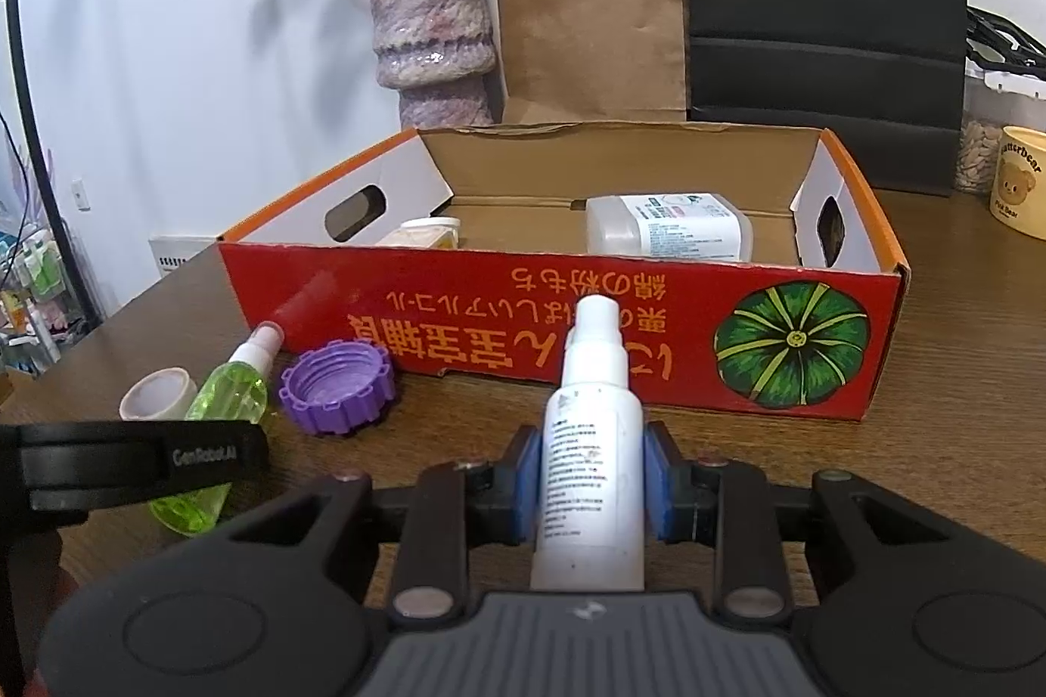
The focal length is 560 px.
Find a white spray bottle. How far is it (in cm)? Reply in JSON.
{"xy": [592, 463], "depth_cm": 12.5}
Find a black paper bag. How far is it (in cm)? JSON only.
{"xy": [825, 9], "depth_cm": 40.3}
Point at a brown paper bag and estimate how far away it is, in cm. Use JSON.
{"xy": [591, 9], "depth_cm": 50.0}
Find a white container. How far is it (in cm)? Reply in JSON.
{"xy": [666, 228], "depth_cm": 28.6}
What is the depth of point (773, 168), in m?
0.384
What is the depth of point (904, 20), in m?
0.382
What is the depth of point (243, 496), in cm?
19.1
